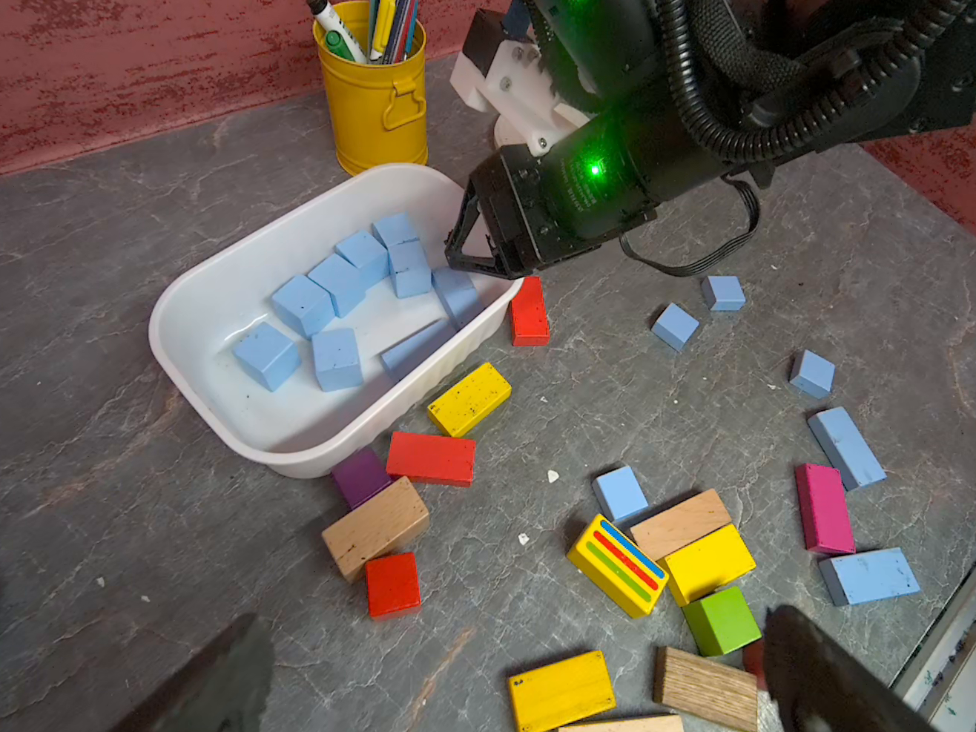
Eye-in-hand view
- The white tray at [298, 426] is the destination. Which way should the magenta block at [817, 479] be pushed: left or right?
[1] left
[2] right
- [1]
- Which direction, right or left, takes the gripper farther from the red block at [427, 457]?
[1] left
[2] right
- [2]
